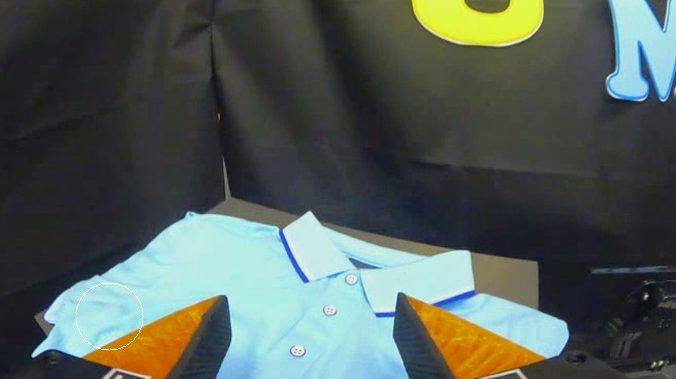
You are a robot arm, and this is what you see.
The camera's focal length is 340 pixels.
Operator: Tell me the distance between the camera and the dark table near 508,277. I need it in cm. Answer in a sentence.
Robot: Looking through the camera, the dark table near 508,277 is about 27.3 centimeters away.
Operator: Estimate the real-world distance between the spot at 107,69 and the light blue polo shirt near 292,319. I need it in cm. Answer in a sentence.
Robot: Measured in 3D, the distance from the spot at 107,69 to the light blue polo shirt near 292,319 is 63.8 centimeters.
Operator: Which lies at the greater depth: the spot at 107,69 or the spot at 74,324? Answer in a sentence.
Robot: Ranking the spot at 107,69 and the spot at 74,324 by depth, the farther comes out as the spot at 107,69.
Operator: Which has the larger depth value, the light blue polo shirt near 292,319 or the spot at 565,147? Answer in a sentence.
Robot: Comparing the light blue polo shirt near 292,319 with the spot at 565,147, the object at greater depth is the spot at 565,147.
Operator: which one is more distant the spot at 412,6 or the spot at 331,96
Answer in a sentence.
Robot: Between the spot at 412,6 and the spot at 331,96, the greater distance from the camera belongs to the spot at 331,96.
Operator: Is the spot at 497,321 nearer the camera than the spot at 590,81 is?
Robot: yep
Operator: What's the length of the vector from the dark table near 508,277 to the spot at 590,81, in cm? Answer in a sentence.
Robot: The distance of the dark table near 508,277 from the spot at 590,81 is about 55.2 centimeters.
